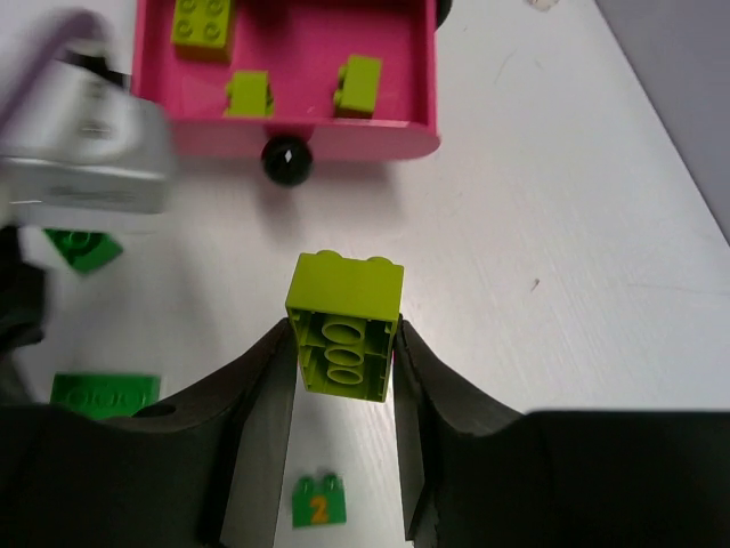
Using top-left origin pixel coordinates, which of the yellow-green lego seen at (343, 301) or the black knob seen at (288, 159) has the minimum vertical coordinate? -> the black knob
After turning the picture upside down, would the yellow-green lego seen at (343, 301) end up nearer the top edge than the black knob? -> yes
